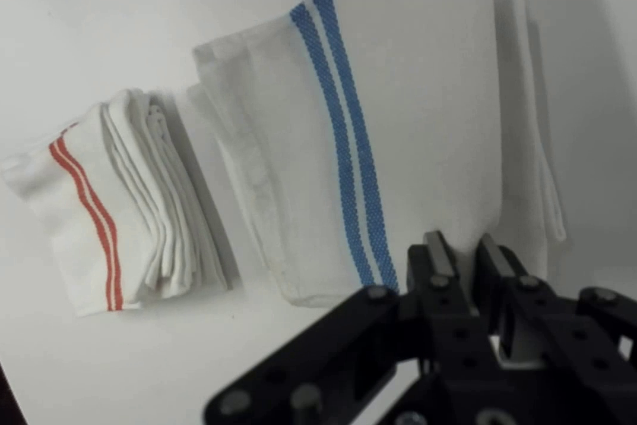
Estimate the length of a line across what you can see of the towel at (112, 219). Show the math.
True span ≈ 13.6 cm
Opposite edges: (74, 123), (145, 302)
Span in pixels = √((145 - 74)² + (302 - 123)²) = 193 px
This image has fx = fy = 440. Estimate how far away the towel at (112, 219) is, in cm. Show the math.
Depth = focal length × true span / span in pixels = 440 × 13.6 / 193 = 31.0 cm
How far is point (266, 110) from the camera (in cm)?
24.4
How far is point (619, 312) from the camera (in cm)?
11.6
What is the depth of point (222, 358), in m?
0.370
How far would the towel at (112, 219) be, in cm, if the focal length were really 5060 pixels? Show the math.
Depth = focal length × true span / span in pixels = 5060 × 13.6 / 193 = 356.6 cm
